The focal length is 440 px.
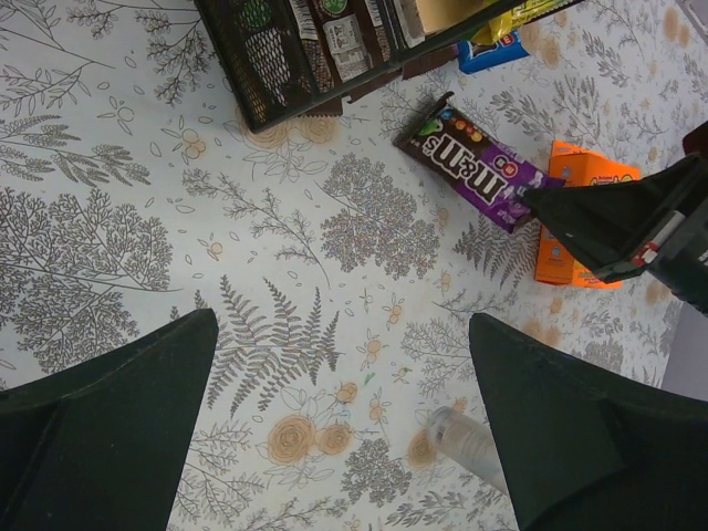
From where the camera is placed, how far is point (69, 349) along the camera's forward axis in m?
0.249

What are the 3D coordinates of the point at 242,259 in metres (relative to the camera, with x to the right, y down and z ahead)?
(-0.070, -0.007, 0.297)

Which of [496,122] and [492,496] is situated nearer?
[496,122]

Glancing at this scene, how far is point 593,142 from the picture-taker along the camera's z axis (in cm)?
49.4

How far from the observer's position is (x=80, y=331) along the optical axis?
25.1 centimetres

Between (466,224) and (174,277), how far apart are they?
0.855ft

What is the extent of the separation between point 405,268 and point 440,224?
0.054m

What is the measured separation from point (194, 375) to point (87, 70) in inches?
7.94

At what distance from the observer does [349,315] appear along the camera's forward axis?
0.348m

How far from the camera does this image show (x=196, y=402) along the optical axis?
13.2 centimetres

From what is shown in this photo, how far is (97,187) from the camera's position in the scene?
0.246m

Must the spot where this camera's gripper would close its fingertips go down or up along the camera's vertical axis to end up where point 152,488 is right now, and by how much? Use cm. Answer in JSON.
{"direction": "down", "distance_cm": 3.4}

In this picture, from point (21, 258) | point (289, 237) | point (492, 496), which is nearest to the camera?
point (21, 258)

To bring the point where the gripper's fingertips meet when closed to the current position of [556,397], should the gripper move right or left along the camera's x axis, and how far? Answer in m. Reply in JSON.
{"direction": "right", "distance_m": 0.045}

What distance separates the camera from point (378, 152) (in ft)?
1.124

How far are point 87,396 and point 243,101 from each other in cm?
23.6

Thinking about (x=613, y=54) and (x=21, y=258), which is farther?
(x=613, y=54)

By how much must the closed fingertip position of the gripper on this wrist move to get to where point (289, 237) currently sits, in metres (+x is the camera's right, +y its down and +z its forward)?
(-0.039, -0.041, 0.163)

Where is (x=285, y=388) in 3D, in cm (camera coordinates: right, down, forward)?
(-4.5, 9.0, 32.7)

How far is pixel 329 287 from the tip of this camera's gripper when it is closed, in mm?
186

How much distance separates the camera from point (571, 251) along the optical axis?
13.63 inches

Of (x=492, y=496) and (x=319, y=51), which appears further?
(x=492, y=496)

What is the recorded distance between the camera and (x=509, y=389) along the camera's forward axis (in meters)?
0.114

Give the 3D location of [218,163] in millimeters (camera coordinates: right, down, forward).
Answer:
(-82, -69, 279)

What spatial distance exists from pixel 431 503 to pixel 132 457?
0.411m

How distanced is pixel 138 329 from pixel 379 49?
9.47 inches

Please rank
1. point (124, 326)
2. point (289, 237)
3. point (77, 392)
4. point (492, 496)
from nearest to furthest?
1. point (77, 392)
2. point (124, 326)
3. point (289, 237)
4. point (492, 496)
